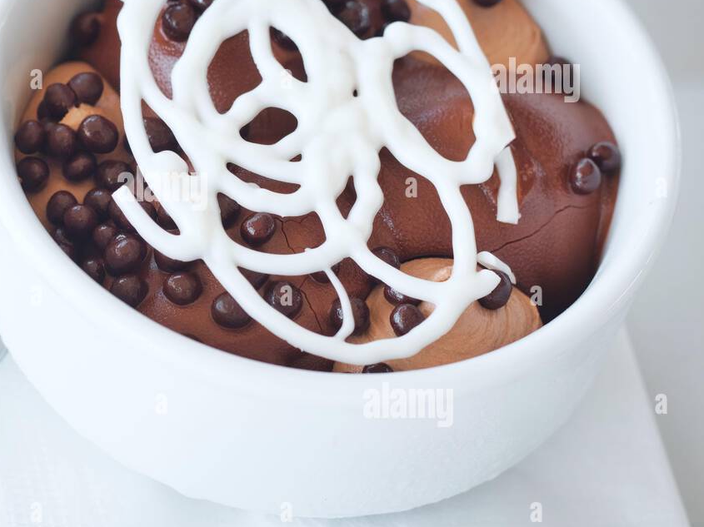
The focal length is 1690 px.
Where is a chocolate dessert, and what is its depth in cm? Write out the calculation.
Position in the image: (408, 204)
Opposite edges: (22, 121), (612, 191)
Span in the image = sqrt((612 - 22)**2 + (191 - 121)**2) = 594 px
Real span ~ 9.0 cm
Depth = focal length * real span / span in the image = 1690 * 9.0 / 594 = 25.6 cm
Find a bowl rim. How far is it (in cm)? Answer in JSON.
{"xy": [237, 365], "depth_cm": 23.0}
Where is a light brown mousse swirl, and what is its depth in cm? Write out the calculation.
Position in the image: (461, 334)
Opposite edges: (349, 338), (540, 321)
Span in the image = sqrt((540 - 349)**2 + (338 - 321)**2) = 192 px
Real span ~ 2.8 cm
Depth = focal length * real span / span in the image = 1690 * 2.8 / 192 = 24.6 cm
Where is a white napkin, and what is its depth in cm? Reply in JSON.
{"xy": [145, 513], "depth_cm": 27.2}
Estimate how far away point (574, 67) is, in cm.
27.4
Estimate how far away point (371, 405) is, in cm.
22.9
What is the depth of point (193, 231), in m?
0.240
